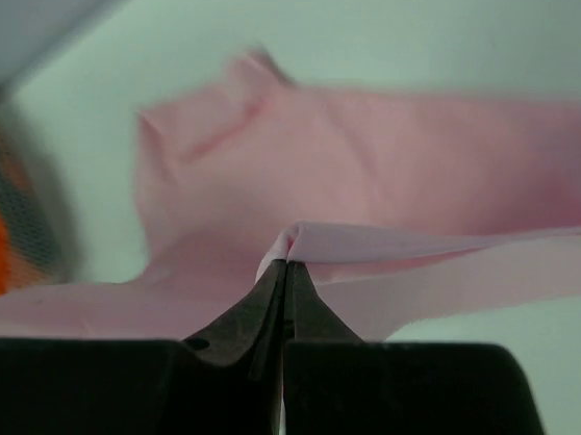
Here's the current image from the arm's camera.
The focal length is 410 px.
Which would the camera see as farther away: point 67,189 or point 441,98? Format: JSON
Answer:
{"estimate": "point 67,189"}
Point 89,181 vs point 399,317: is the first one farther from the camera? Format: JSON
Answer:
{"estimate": true}
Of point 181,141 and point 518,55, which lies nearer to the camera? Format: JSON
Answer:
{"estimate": "point 518,55"}
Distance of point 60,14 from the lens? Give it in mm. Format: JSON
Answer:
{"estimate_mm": 478}
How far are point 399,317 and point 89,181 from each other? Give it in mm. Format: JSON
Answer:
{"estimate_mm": 475}
